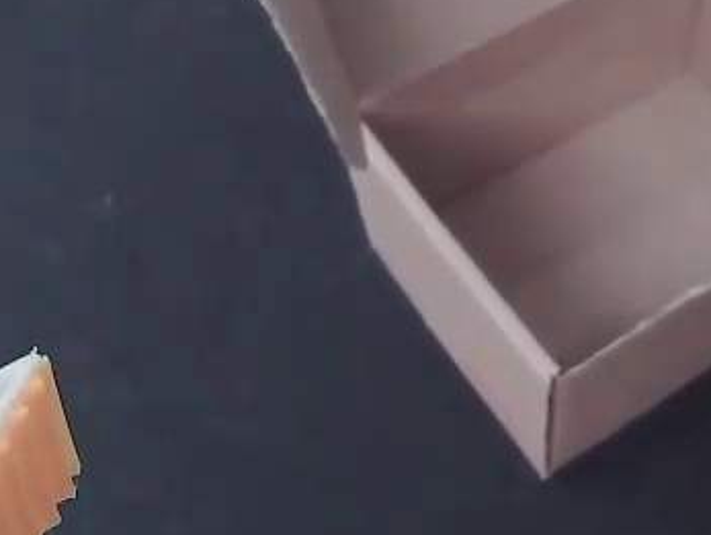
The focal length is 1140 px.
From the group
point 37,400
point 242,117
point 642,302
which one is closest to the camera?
point 37,400

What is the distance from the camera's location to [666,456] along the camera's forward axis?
0.409 meters

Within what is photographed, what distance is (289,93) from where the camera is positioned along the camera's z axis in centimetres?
51.9

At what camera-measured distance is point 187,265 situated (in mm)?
477

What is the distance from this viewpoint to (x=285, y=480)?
42.3 centimetres

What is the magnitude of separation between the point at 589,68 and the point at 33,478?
1.229ft

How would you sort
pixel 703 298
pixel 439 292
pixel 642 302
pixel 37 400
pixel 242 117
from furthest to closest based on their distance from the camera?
pixel 242 117 > pixel 642 302 > pixel 439 292 > pixel 703 298 > pixel 37 400

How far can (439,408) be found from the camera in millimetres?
431

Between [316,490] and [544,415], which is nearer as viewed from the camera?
[544,415]

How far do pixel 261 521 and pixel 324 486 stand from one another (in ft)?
0.092

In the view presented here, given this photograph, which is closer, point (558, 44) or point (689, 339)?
point (689, 339)

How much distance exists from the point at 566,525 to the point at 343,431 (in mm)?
92

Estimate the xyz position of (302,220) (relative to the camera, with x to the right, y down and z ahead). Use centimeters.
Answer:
(-2.3, -2.0, 48.2)

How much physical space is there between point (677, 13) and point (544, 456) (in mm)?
196

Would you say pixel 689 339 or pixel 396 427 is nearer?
pixel 689 339

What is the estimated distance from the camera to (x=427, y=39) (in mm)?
395

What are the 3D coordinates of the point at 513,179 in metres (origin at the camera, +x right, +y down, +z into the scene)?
(0.067, -0.037, 0.477)

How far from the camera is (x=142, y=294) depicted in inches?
18.61

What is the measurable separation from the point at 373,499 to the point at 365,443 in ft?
0.075

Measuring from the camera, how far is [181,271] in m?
0.476

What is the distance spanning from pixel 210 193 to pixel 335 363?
0.103m

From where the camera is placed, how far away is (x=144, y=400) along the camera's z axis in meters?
0.447

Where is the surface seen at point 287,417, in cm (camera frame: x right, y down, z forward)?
(-2.7, 5.8, 43.7)
